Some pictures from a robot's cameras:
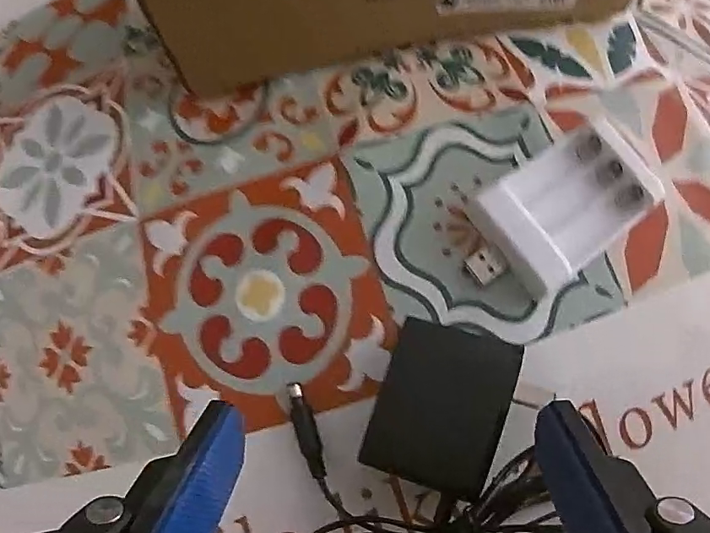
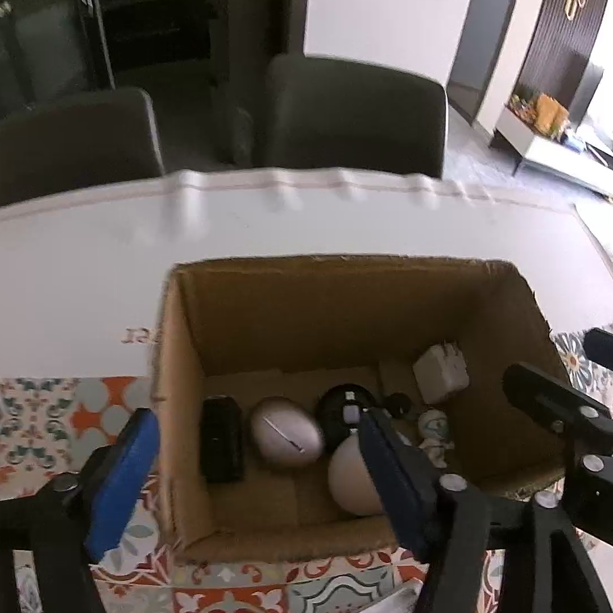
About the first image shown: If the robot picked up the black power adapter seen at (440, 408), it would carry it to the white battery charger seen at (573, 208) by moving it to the right in the frame.
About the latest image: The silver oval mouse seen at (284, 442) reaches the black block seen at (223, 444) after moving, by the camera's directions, 0.05 m left, 0.00 m down and 0.00 m forward.
